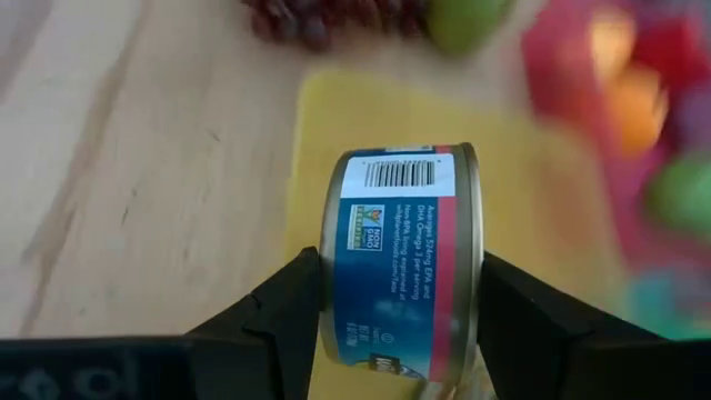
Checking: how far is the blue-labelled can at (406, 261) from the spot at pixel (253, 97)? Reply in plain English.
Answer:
Just about 18.2 cm.
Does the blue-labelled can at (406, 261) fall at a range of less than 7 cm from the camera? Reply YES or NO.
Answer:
NO
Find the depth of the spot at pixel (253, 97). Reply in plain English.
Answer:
Roughly 23.3 cm.
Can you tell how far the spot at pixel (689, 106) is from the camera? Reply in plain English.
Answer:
The spot at pixel (689, 106) sits about 36.3 cm away.
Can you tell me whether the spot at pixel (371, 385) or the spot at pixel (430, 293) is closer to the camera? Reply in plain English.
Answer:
The spot at pixel (430, 293) is nearer the lens.
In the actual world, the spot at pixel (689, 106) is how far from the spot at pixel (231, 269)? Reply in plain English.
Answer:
Just about 46.0 cm.
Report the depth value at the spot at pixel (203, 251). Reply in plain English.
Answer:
19.2 cm from the camera.
